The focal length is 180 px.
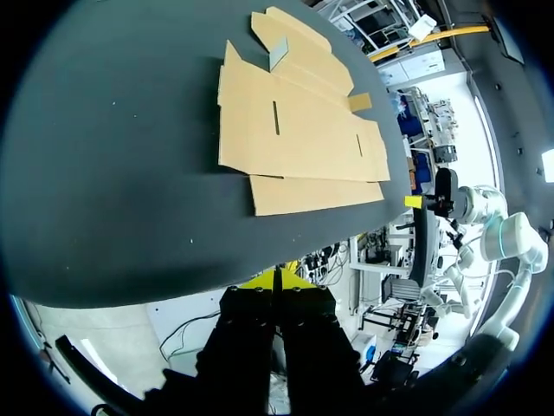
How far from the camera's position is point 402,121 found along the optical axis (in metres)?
3.239

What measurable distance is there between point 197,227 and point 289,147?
0.125 metres

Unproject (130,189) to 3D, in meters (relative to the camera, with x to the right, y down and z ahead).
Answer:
(-0.109, -0.010, 0.102)

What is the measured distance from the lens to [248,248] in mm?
159

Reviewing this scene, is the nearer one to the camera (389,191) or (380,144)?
(380,144)

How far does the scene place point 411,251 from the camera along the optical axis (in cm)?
308.3

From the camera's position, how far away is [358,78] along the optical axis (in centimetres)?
38.0

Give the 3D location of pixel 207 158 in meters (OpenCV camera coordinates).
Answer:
(-0.059, -0.038, 0.141)

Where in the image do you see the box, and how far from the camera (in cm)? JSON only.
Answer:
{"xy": [294, 130], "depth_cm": 20.2}

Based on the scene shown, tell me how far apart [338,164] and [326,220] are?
0.084 meters

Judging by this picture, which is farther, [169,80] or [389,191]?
[389,191]

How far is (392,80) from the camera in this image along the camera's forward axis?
2.883 m

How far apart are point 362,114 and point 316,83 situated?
15.4cm

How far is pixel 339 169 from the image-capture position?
0.817 ft

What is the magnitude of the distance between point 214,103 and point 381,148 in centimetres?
33.2

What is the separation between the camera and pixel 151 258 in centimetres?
10.8

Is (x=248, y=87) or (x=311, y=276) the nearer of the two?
(x=248, y=87)

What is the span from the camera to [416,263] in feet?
3.316
